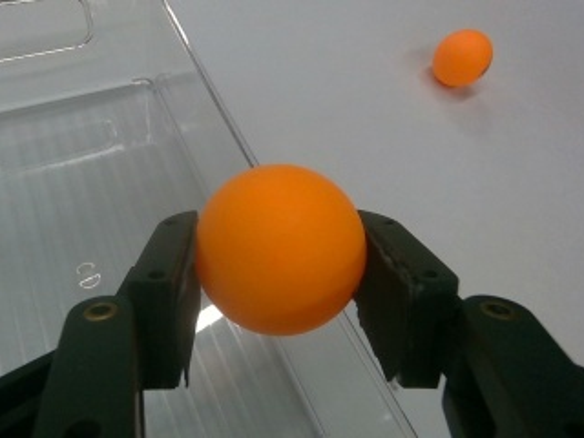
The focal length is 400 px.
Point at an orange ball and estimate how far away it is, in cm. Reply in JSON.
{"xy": [464, 50], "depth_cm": 28.2}
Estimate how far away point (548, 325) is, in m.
0.225
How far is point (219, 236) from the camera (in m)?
0.073
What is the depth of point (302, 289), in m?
0.072
